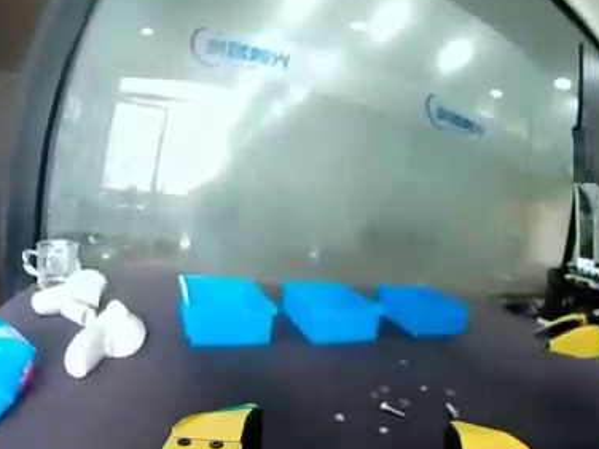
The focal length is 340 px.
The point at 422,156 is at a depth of 88.6 cm.
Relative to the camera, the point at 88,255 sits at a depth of 65.5 cm.
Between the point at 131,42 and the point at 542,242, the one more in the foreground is the point at 131,42.
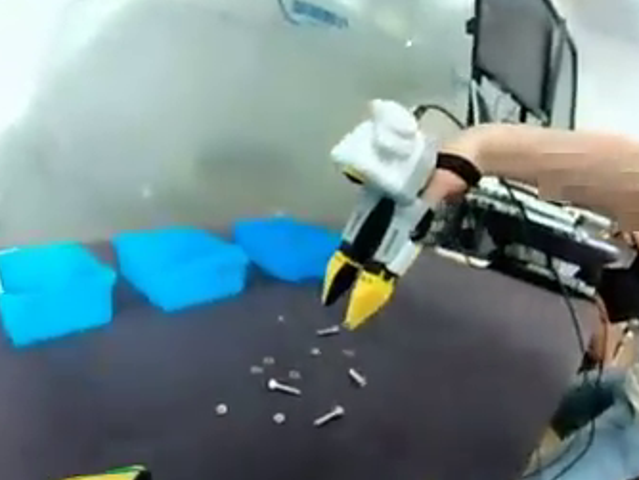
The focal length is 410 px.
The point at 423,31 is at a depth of 118.5 cm.
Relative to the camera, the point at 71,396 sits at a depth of 24.5 cm.
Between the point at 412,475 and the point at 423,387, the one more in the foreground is the point at 412,475.
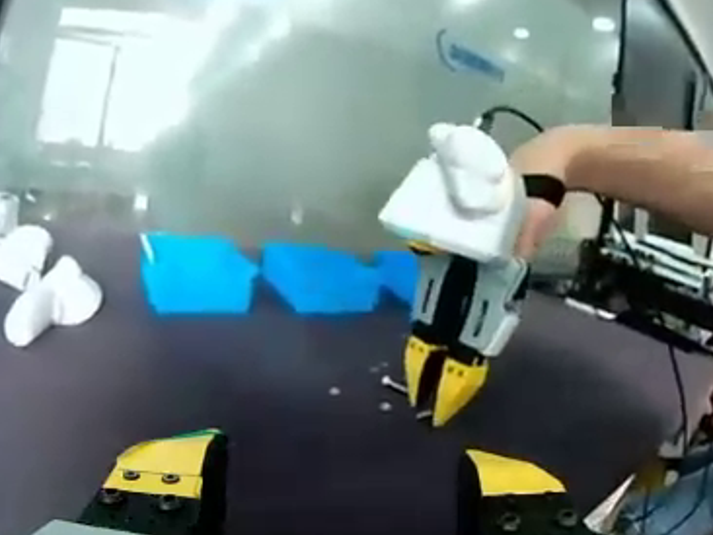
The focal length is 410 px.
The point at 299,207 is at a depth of 81.9 cm.
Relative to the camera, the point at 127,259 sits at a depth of 56.5 cm.
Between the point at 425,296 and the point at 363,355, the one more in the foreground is the point at 425,296.
